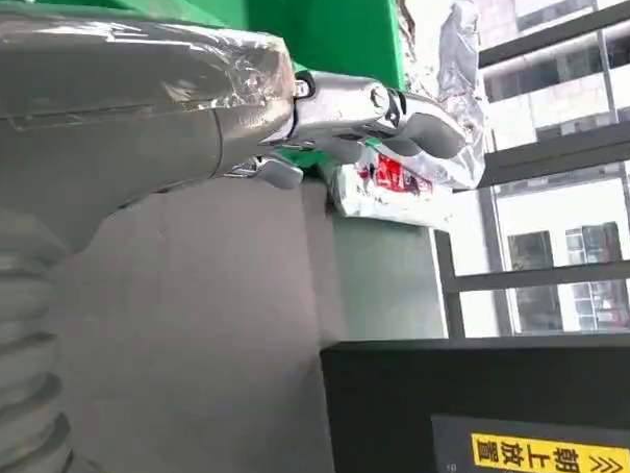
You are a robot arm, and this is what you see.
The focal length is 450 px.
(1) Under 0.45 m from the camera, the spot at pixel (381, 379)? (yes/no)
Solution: Yes
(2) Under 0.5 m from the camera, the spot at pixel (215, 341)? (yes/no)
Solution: Yes
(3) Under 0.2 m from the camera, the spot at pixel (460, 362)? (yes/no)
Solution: No
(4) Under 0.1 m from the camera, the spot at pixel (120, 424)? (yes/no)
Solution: No
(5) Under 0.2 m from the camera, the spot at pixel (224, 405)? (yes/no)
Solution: No
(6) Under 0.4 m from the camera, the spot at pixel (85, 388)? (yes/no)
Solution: Yes
